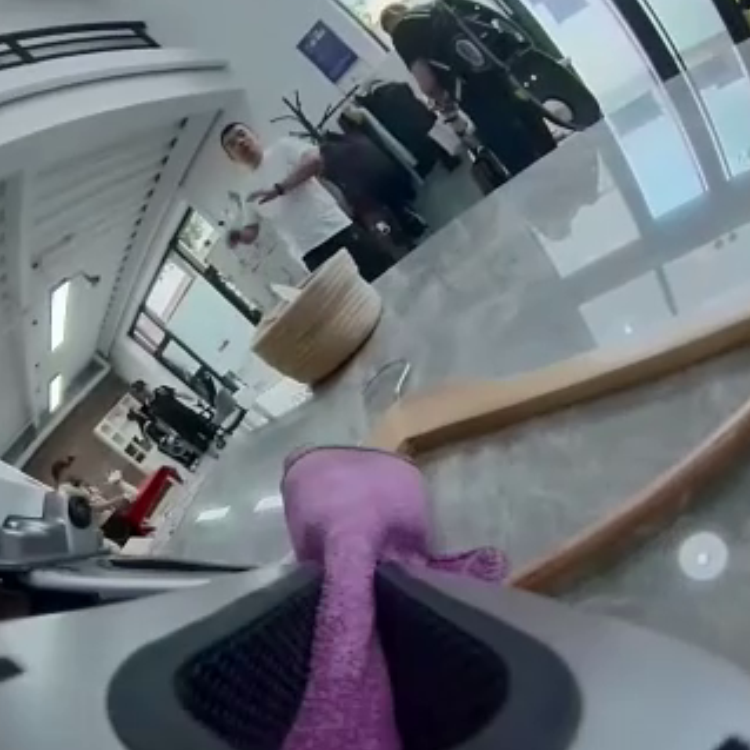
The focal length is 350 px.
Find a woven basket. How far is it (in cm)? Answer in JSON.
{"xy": [325, 325], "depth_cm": 39.9}
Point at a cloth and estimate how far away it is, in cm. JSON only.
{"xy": [356, 504], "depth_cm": 12.0}
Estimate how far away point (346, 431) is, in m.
0.30
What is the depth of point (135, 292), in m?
4.46
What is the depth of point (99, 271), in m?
3.59
